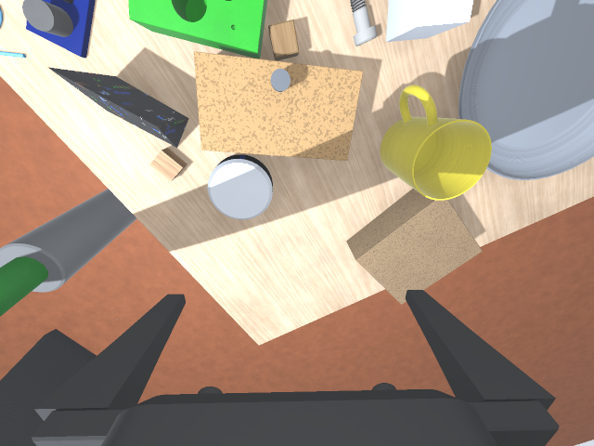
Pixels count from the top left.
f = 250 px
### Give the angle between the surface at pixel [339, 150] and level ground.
0 deg.

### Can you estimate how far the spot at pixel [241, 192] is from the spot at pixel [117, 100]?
154 millimeters.

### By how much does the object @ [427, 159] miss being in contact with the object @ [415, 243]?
20 millimeters.

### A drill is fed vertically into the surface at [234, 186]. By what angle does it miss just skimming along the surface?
90 deg.

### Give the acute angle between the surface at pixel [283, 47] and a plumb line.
90 deg.

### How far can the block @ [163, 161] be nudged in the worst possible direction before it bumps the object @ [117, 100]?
6 millimeters.

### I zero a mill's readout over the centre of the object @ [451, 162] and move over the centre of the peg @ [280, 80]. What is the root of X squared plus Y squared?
195 millimeters.

